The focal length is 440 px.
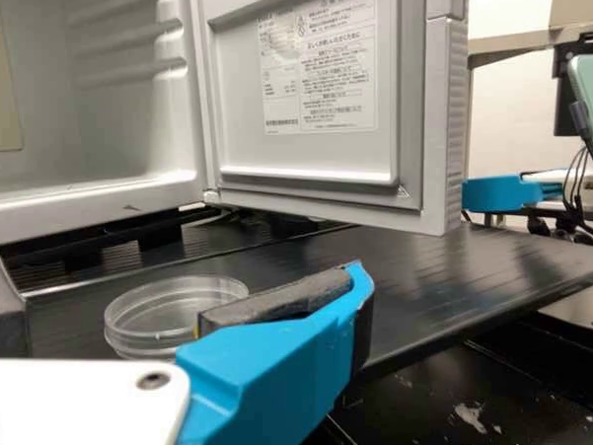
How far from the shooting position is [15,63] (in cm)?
64.2

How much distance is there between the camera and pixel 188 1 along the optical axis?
51.4cm

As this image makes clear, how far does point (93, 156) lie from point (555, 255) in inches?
25.56

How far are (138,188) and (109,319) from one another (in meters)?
0.255

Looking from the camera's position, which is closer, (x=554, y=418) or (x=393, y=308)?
(x=393, y=308)

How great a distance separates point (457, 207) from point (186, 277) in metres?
0.218

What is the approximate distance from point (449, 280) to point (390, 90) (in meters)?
0.159

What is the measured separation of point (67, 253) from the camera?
1.428 feet

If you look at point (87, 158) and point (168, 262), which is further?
point (87, 158)

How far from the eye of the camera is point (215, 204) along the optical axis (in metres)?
0.583

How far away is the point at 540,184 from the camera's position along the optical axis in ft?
1.297

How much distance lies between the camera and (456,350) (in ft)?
1.787

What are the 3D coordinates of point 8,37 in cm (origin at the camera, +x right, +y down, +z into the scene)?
(-41.2, -26.4, 63.3)

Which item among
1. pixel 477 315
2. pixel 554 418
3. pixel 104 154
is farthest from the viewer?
pixel 104 154

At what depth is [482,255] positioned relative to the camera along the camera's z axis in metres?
0.416

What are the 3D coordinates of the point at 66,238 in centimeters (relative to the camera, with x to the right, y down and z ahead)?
(-23.1, 1.6, 44.8)

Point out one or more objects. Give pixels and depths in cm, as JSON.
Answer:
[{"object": "dish", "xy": [169, 315], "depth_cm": 31.3}]

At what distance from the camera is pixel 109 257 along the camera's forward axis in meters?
0.490
